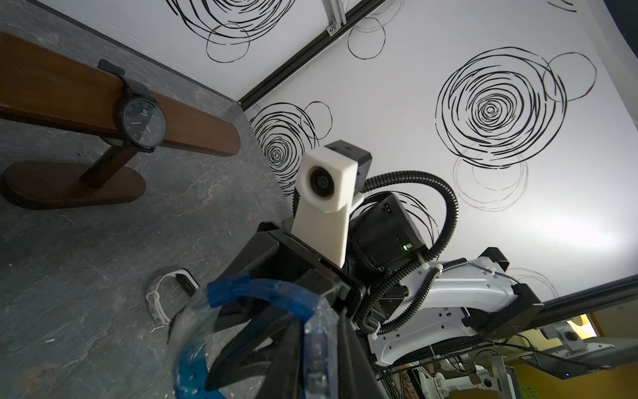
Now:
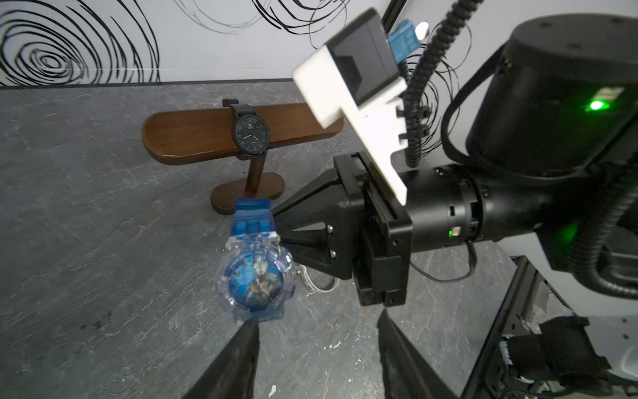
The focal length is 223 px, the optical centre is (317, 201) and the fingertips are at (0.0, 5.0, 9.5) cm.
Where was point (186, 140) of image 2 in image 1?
[33, 89]
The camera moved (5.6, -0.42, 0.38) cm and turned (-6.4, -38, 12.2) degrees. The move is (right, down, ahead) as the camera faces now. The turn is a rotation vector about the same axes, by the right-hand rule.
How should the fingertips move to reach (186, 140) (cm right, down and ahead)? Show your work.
In image 1: (33, 89)
Lens distortion: small
Without the rotation = (33, 89) rotated by (6.4, 38, -12.2) degrees = (246, 136)
Parallax in x = 246 − 186 = 60 px
Pixels from centre = 246 − 317 = -71 px
Depth = (focal length × move right − pixels from centre × move ahead) / parallax = (223 × 5.6 − (-71) × 0.38) / 60 = (1248.8 − (-26.98)) / 60 = 1275.78 / 60 = 21.3 cm
Right of the camera ≈ -12.4 cm
Down from the camera ≈ -5.5 cm
From the fingertips = (right, down, depth) − fingertips = (-12.4, -5.5, 21.3) − (0.0, 5.0, 9.5) = (-12.4, -10.5, 11.8) cm
Between the fingers? no
